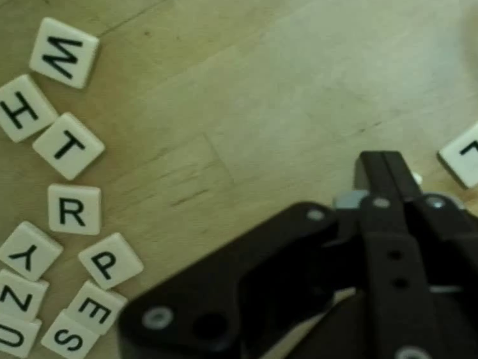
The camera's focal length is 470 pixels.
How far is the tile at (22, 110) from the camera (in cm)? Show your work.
Real size ≈ 1.9 cm
Endpoints: (4, 86), (38, 131)
Size in the image = √((38 - 4)² + (131 - 86)²) = 56 px
Distance = focal length · real size / size in the image = 470 · 1.9 / 56 = 15.9 cm
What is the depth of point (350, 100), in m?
0.168
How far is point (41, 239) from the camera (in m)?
0.180
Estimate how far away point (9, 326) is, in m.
0.191
